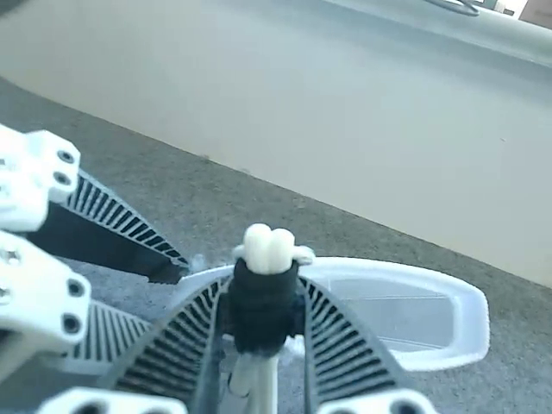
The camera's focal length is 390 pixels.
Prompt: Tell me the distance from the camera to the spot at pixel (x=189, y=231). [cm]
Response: 41.9 centimetres

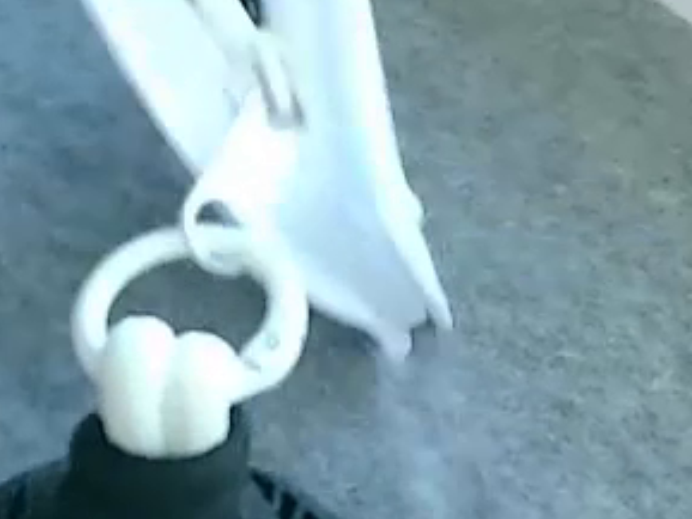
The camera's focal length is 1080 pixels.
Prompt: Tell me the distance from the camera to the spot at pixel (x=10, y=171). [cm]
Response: 30.1 centimetres

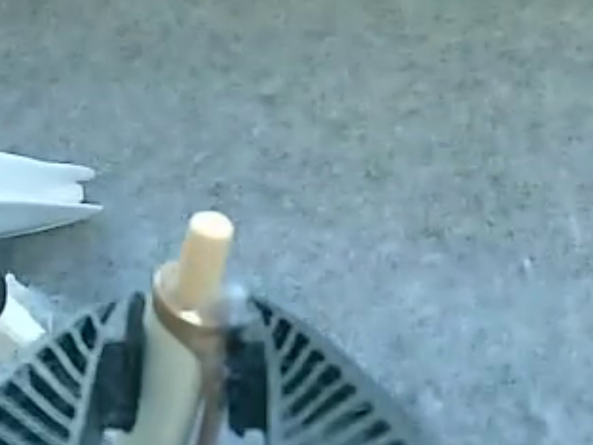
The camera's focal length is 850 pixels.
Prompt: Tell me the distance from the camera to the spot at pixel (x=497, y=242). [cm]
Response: 30.8 centimetres

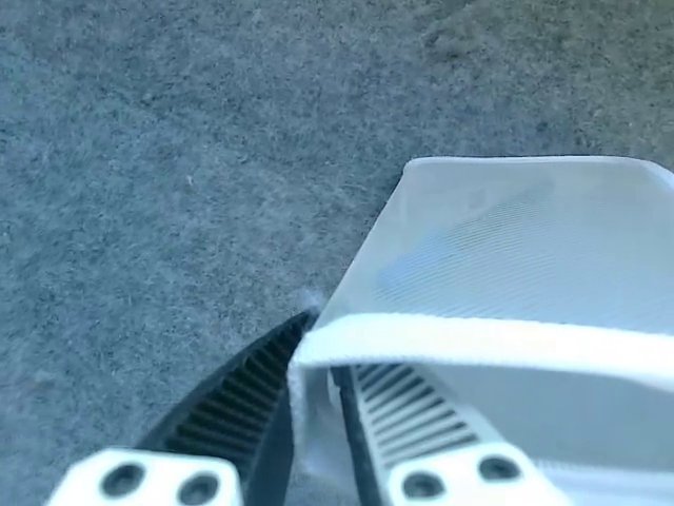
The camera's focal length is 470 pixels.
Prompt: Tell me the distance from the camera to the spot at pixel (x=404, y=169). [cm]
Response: 34.2 centimetres

